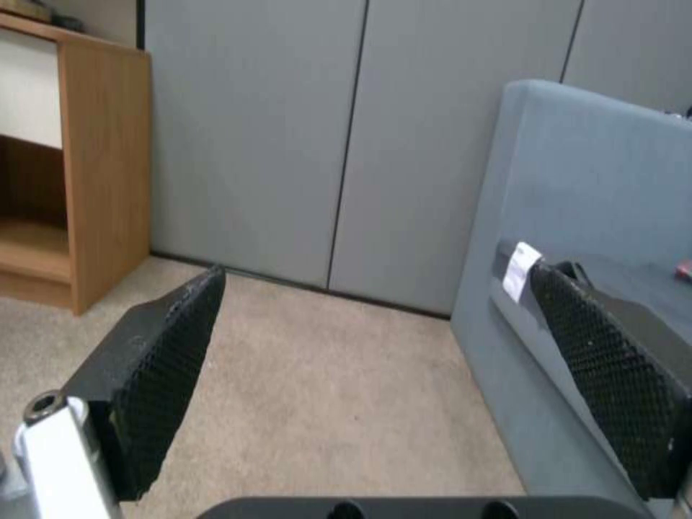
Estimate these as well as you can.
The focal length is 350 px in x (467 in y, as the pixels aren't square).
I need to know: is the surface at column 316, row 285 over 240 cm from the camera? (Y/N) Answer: N
